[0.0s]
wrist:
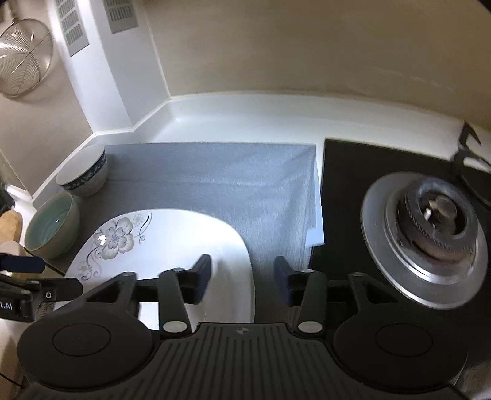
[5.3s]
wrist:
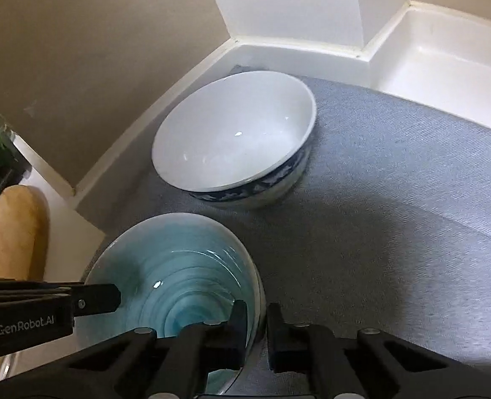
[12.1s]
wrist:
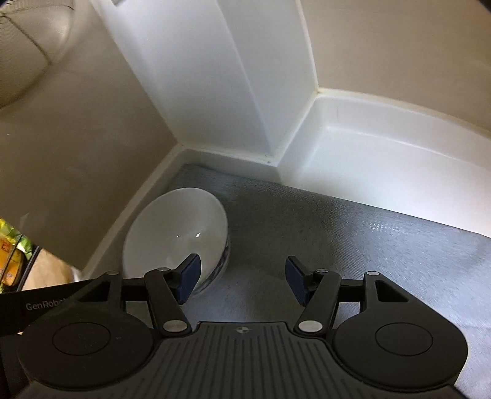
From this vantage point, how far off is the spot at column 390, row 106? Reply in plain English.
232 millimeters from the camera.
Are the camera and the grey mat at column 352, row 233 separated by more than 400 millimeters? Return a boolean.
False
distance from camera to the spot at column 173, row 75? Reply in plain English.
About 206 millimeters from the camera.
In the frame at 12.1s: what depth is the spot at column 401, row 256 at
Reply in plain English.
About 175 millimeters.
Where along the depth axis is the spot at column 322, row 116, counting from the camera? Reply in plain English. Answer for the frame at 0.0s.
It's about 416 millimeters away.
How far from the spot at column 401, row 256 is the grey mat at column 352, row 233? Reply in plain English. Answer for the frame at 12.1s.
Roughly 56 millimeters in a straight line.
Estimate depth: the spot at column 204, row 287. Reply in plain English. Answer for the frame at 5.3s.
176 millimeters or so.
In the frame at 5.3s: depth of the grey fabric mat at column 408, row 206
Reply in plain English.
About 192 millimeters.
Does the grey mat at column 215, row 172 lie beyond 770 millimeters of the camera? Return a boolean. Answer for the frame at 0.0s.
False
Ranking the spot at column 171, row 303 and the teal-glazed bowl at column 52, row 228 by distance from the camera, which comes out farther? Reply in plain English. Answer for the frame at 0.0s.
Looks like the teal-glazed bowl at column 52, row 228.
